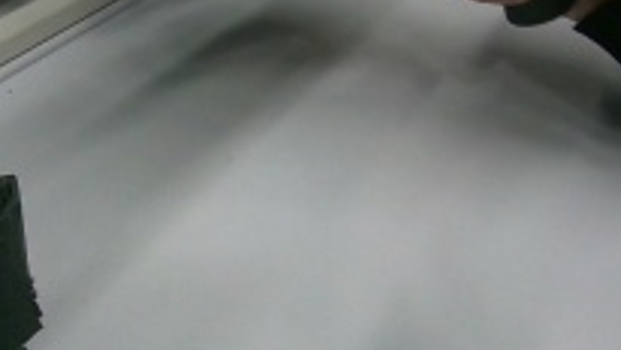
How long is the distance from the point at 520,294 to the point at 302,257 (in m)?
0.069

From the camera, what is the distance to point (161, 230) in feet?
0.644

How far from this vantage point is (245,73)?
255mm

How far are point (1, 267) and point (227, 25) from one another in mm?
215

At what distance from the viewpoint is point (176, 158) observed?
218 millimetres

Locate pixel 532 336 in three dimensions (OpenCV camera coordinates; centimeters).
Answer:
(6.5, 4.8, 19.6)

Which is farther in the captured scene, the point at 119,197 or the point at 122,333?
the point at 119,197

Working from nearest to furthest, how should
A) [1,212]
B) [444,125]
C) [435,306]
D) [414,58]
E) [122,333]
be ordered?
[1,212], [122,333], [435,306], [444,125], [414,58]

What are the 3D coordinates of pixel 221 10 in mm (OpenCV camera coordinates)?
(-39, -71, 282)

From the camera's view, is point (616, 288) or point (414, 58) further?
point (414, 58)

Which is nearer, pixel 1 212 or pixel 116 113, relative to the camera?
pixel 1 212

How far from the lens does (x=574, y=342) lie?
0.646 feet

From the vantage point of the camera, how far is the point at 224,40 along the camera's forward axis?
0.879ft

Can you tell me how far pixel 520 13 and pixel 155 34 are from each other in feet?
0.458

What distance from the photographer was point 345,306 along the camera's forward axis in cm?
19.0

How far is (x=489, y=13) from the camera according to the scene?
324 mm

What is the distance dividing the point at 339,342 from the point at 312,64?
12.5 cm

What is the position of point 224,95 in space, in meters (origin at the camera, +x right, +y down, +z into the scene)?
(-0.032, -0.030, 0.244)

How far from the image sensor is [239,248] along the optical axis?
0.197m

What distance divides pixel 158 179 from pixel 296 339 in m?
0.070

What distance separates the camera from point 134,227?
0.195m

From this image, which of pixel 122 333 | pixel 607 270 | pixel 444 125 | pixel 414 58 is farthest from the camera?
pixel 414 58

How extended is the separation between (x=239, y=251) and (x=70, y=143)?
0.069m
